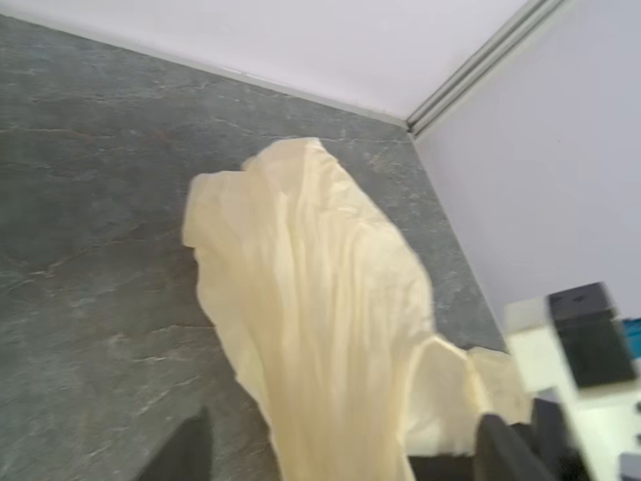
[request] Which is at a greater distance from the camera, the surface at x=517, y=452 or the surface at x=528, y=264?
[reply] the surface at x=528, y=264
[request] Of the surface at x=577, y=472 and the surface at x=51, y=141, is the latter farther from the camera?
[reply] yes
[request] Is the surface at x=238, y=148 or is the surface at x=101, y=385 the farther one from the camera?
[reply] the surface at x=238, y=148
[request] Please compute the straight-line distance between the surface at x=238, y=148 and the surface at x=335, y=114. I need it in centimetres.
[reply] 21.6cm
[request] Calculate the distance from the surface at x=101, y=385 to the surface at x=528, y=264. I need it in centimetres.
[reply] 63.1cm
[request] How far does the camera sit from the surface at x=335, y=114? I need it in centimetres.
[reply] 68.1cm
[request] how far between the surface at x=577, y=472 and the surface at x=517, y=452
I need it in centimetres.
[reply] 18.0cm
